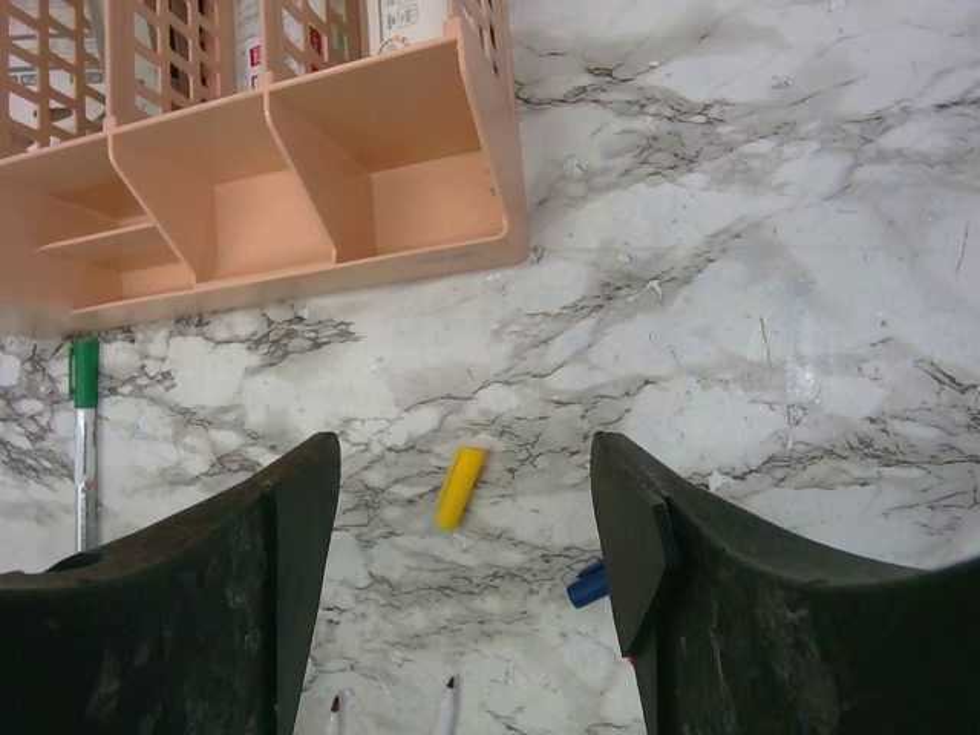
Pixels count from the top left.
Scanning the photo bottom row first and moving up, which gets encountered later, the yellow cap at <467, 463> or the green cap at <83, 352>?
the green cap
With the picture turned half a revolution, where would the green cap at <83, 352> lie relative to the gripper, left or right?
right
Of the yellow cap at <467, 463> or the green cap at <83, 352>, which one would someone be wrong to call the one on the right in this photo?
the green cap
